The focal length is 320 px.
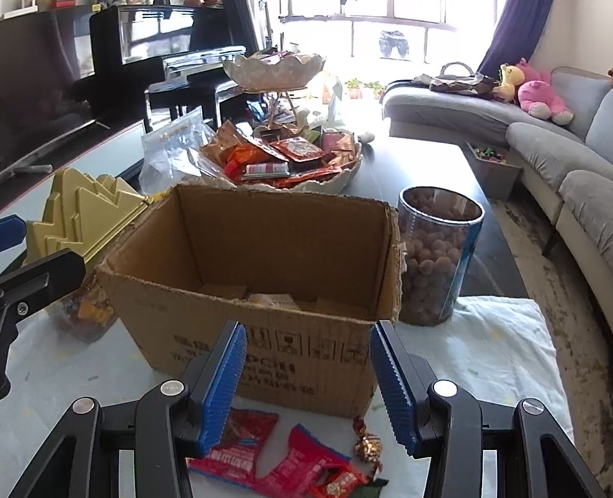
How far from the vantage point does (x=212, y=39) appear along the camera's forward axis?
2.12m

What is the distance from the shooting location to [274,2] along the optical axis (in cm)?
308.2

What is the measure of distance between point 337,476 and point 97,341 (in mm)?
319

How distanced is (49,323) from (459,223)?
537mm

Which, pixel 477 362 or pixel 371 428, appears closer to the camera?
pixel 371 428

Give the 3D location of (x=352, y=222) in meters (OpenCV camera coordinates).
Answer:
(0.044, -0.025, 0.300)

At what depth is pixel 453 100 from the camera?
1.50 meters

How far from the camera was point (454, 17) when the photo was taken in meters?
2.53

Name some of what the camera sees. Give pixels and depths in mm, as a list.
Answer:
- cardboard box [252, 280]: 377 mm

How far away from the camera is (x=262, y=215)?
1.043 ft

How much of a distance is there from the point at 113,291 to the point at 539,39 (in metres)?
3.04

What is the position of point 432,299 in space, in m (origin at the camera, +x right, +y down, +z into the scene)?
(0.140, 0.057, 0.328)

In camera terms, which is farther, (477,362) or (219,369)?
(477,362)

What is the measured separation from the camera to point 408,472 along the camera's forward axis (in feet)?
0.70

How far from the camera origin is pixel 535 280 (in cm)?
95.2

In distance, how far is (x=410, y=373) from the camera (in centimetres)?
8.1

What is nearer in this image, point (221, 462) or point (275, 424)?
point (221, 462)

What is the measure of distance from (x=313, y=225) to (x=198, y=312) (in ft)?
0.49
